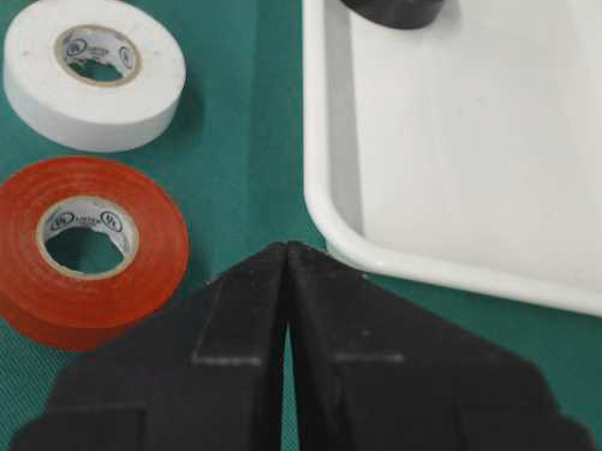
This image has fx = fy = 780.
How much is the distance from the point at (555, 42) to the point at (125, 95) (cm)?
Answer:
around 27.6 cm
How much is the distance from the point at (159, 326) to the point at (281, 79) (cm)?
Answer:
around 28.6 cm
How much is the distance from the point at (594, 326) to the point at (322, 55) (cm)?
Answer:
around 16.9 cm
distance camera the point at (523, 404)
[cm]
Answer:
around 7.8 cm
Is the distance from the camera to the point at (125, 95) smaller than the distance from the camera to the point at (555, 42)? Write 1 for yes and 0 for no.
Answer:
1
